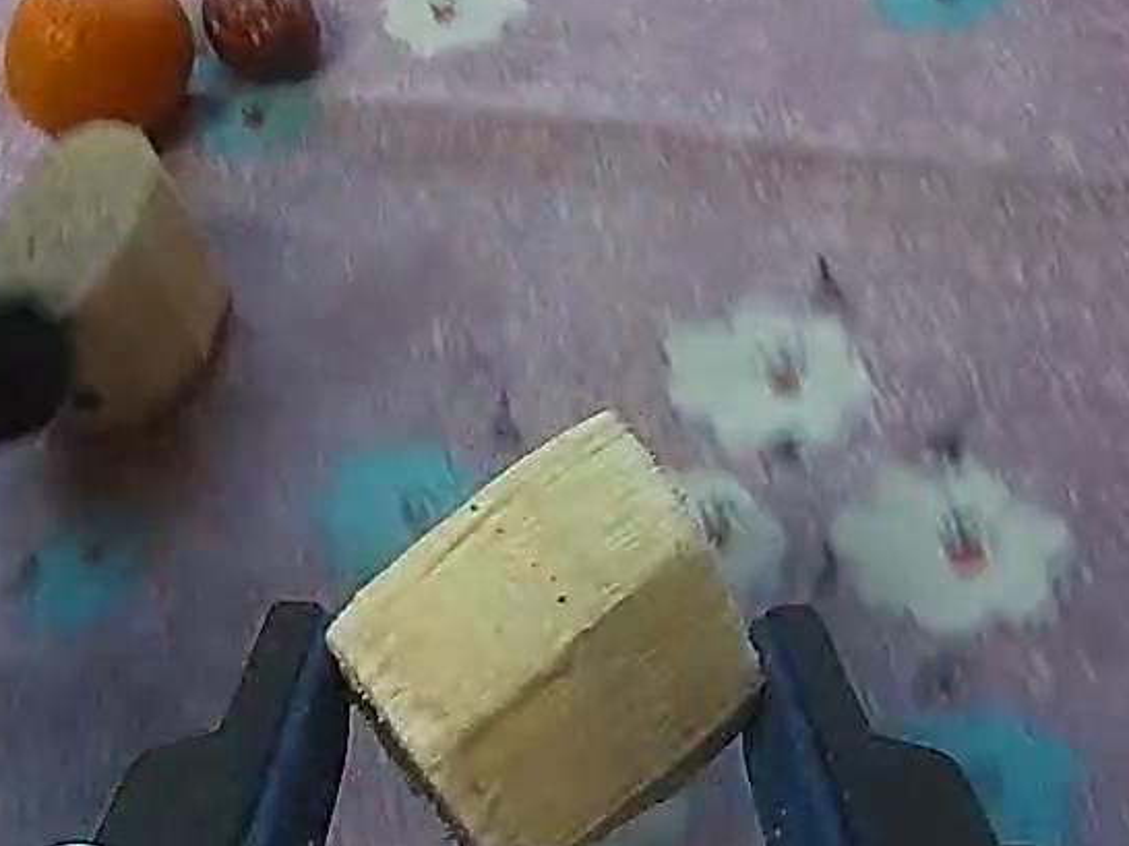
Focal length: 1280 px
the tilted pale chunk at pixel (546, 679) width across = 3.2 cm
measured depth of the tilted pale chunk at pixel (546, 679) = 10.0 cm
